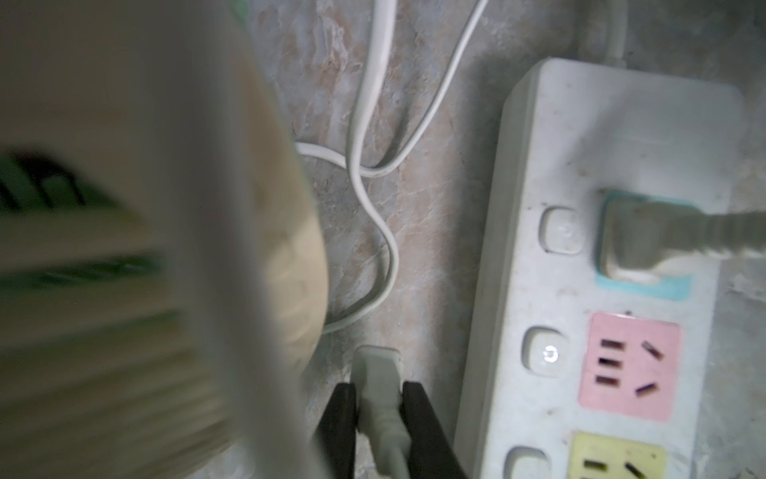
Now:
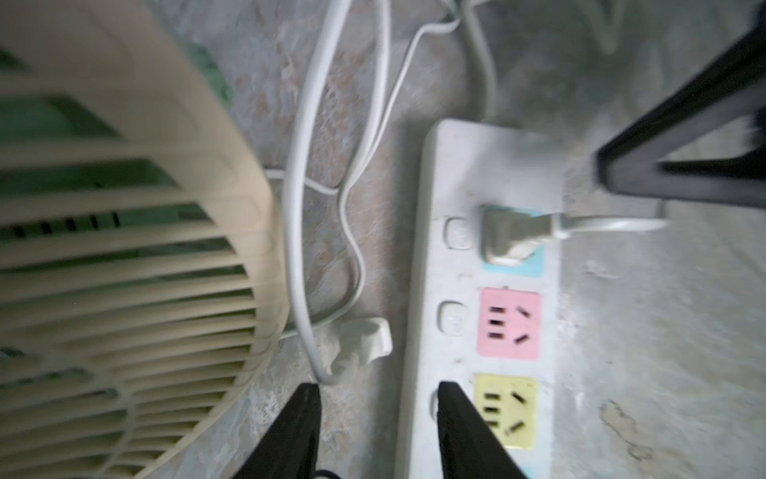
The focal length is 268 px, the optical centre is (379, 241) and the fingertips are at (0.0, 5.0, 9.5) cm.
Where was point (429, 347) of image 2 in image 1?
[509, 389]
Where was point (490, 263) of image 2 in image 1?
[609, 276]
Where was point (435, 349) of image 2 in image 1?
[517, 393]
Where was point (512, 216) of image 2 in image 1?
[660, 209]
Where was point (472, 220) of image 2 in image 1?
[585, 212]
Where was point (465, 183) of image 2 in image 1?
[577, 156]
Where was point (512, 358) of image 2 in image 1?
[629, 415]
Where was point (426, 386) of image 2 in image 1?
[501, 442]
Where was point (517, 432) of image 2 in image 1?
out of view
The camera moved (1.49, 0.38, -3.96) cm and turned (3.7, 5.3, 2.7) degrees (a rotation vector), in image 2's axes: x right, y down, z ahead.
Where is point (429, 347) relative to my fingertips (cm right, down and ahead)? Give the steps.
Same point in image 1: (509, 389)
Lens distortion: small
Corrected for the turn = (509, 389) rotated by (-3.7, -5.3, -2.7) degrees = (491, 400)
Shift in x = 491 - 429 = 62 px
Pixels from centre = 491 - 379 = 112 px
Depth = (focal length * move right - pixels from centre * move ahead) / shift = (268 * 1.49 - 112 * (-3.96)) / 62 = (399.32 - (-443.52)) / 62 = 842.84 / 62 = 13.6 cm
Right of the camera ≈ 2.6 cm
Down from the camera ≈ 5.0 cm
From the fingertips = (right, down, depth) - fingertips = (2.6, 5.0, 13.6) - (0.0, 5.0, 9.5) = (2.6, 0.0, 4.1) cm
Is that point where the fingertips would close? no
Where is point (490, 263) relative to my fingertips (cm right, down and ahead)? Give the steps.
Same point in image 1: (609, 276)
Lens distortion: small
Corrected for the turn = (609, 276) rotated by (-3.7, -5.3, -2.7) degrees = (572, 281)
Shift in x = 572 - 490 = 82 px
Pixels from centre = 572 - 379 = 193 px
Depth = (focal length * move right - pixels from centre * move ahead) / shift = (268 * 1.49 - 193 * (-3.96)) / 82 = (399.32 - (-764.28)) / 82 = 1163.6 / 82 = 14.2 cm
Right of the camera = (x - centre x) * depth / focal length = (490 - 379) * 14.2 / 268 = 5.9 cm
Down from the camera = (y - centre y) * depth / focal length = (263 - 241) * 14.2 / 268 = 1.2 cm
From the fingertips = (right, down, depth) - fingertips = (5.9, 1.2, 14.2) - (0.0, 5.0, 9.5) = (5.9, -3.8, 4.7) cm
Is that point where the fingertips would close? no
